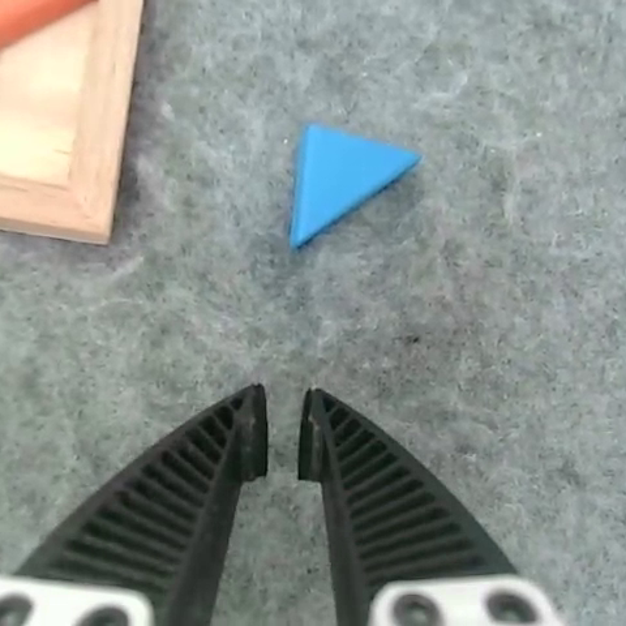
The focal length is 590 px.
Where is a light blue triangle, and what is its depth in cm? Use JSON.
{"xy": [339, 176], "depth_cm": 16.6}
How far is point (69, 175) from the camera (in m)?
0.145
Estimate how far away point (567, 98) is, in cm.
20.4
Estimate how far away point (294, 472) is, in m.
0.157
